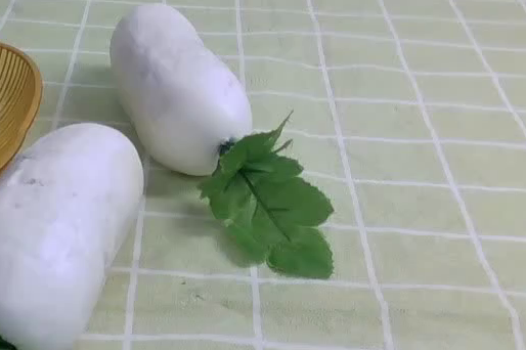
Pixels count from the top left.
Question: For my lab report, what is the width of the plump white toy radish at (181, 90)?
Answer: 4.7 cm

